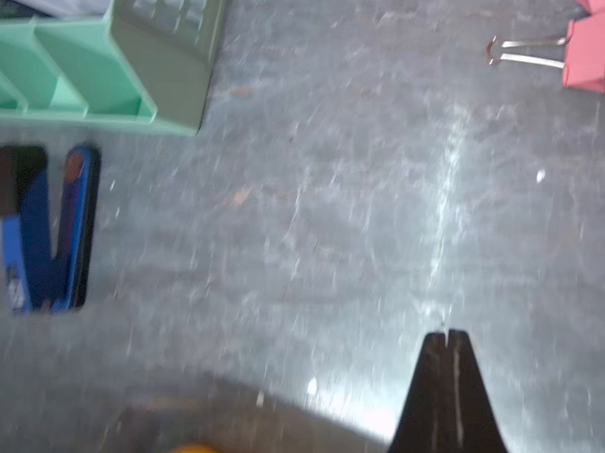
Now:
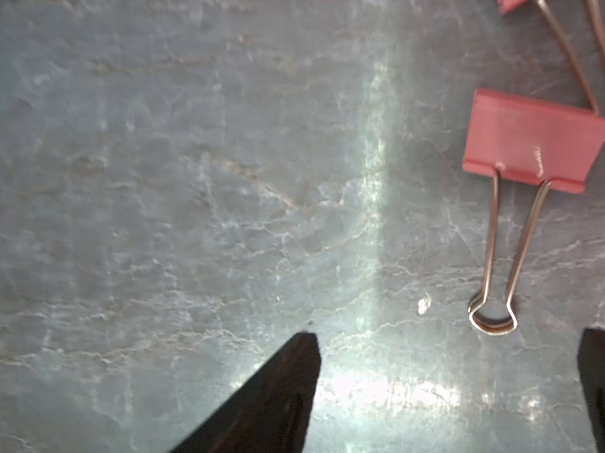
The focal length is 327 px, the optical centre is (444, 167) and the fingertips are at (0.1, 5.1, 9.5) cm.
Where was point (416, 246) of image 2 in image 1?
[538, 142]
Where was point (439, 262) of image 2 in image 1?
[551, 152]
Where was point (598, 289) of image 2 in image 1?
out of view
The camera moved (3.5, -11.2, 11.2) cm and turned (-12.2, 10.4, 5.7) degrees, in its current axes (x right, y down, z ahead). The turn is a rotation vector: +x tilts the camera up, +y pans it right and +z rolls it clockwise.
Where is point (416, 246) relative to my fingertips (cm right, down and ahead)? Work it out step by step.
Same point in image 1: (538, 142)
Lens distortion: small
With the camera's turn undone = (538, 142) rotated by (12.2, -10.4, -5.7) degrees = (472, 65)
Disparity in y = 65 - 246 = -181 px
Pixels from centre = 65 - 167 = -102 px
Depth = (focal length × move down - pixels from centre × move ahead) / disparity = (327 × (-11.2) - (-102) × 11.2) / (-181) = (-3662.4 - (-1142.4)) / (-181) = -2520 / (-181) = 13.9 cm
Right of the camera ≈ -1.2 cm
Down from the camera ≈ 3.1 cm
Offset = (right, down, depth) - fingertips = (-1.2, 3.1, 13.9) - (0.1, 5.1, 9.5) = (-1.3, -2.0, 4.4) cm
Between the fingers? no
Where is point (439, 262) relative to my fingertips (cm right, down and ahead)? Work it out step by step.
Same point in image 1: (551, 152)
Lens distortion: small
With the camera's turn undone = (551, 152) rotated by (12.2, -10.4, -5.7) degrees = (485, 75)
Disparity in y = 75 - 262 = -187 px
Pixels from centre = 75 - 167 = -92 px
Depth = (focal length × move down - pixels from centre × move ahead) / disparity = (327 × (-11.2) - (-92) × 11.2) / (-187) = (-3662.4 - (-1030.4)) / (-187) = -2632 / (-187) = 14.1 cm
Right of the camera ≈ -0.2 cm
Down from the camera ≈ 3.9 cm
Offset = (right, down, depth) - fingertips = (-0.2, 3.9, 14.1) - (0.1, 5.1, 9.5) = (-0.3, -1.2, 4.6) cm
Between the fingers? no
